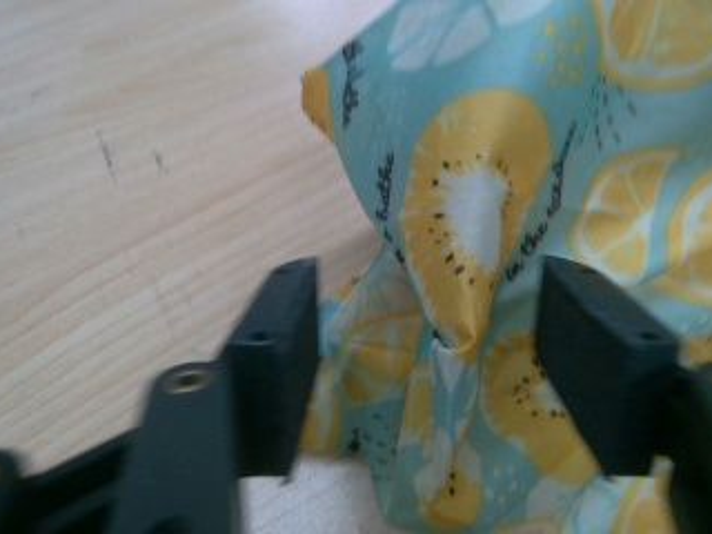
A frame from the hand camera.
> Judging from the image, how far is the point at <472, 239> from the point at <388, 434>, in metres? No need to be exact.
0.06 m
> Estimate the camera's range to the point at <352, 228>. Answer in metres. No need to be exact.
0.19 m
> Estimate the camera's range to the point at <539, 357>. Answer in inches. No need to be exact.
4 in
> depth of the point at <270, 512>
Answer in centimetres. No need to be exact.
14 cm
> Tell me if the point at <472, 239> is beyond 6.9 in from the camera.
no
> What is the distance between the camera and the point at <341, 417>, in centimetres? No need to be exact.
14 cm
